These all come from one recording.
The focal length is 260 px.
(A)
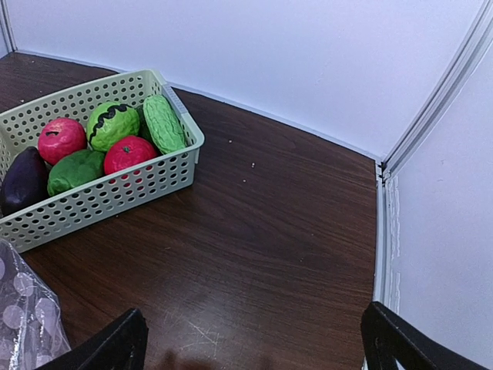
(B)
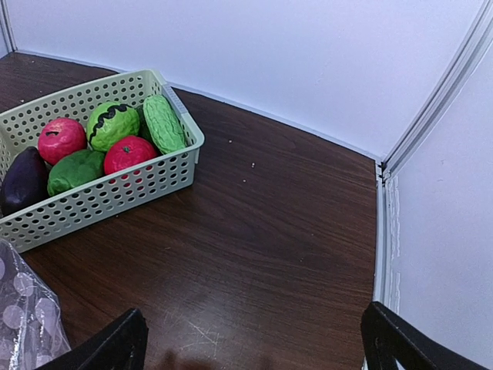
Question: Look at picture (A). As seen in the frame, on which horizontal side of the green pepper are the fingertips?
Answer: right

